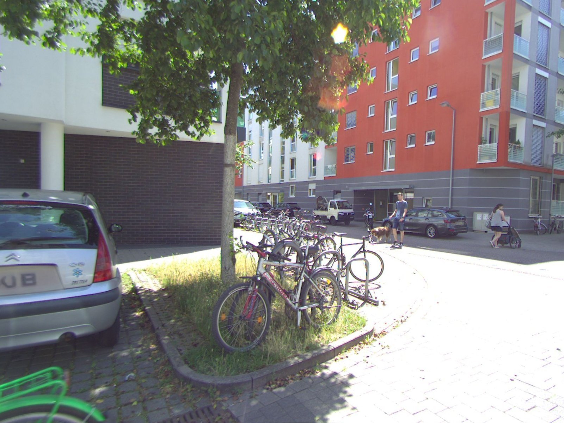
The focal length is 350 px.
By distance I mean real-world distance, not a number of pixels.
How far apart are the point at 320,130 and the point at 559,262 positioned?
27.8 ft

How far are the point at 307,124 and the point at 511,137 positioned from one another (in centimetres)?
2235

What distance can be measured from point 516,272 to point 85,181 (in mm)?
11370

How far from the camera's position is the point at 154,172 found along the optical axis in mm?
10476

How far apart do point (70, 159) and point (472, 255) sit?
11.8 m

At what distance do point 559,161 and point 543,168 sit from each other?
2698 mm

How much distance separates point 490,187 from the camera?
19391 mm

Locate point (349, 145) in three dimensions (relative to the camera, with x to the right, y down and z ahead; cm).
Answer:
(578, -541, 2953)

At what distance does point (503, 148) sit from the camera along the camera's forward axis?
18.0 meters

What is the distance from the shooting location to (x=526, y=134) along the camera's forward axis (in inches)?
760

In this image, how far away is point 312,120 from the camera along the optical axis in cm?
404

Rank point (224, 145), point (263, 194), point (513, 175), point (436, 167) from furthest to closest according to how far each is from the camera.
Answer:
1. point (263, 194)
2. point (436, 167)
3. point (513, 175)
4. point (224, 145)

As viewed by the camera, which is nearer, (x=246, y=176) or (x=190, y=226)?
(x=190, y=226)

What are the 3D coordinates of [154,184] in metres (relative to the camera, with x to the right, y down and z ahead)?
(-3.75, -0.77, 10.50)

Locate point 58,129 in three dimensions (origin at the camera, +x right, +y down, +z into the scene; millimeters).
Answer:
(-5509, -1945, 8915)

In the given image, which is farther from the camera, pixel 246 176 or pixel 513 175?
pixel 246 176

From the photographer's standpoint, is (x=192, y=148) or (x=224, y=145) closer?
(x=224, y=145)

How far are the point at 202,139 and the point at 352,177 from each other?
19.9 meters

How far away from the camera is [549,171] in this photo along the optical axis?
21.3 m

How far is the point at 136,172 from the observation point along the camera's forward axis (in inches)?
409

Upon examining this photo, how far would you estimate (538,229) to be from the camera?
1948cm

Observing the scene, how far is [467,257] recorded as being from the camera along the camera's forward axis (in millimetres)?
9456

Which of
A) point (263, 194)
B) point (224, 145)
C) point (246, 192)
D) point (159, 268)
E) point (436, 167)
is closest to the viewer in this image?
point (224, 145)
